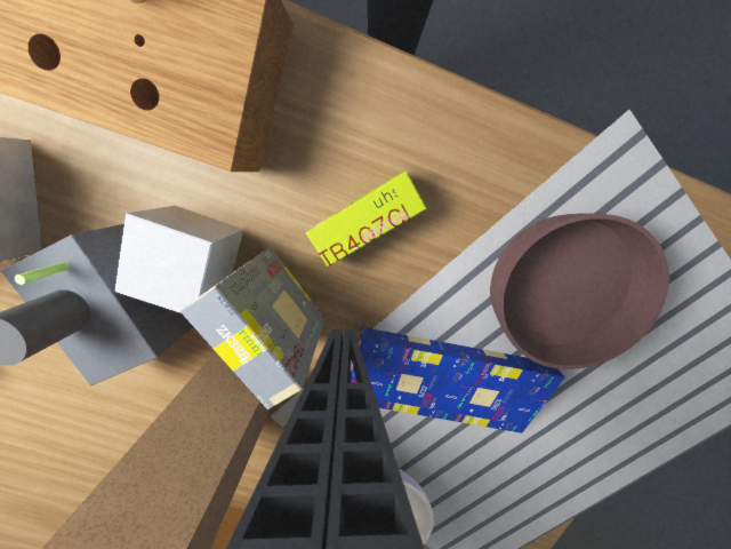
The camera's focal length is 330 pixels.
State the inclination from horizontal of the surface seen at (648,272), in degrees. About 83 deg
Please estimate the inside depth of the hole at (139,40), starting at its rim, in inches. About 0.2 inches
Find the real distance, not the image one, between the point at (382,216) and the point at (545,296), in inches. About 5.3 inches
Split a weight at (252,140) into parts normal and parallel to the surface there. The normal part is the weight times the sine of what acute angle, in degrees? About 0 deg
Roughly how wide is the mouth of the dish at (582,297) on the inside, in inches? About 3.9 inches
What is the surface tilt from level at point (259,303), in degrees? About 90 deg
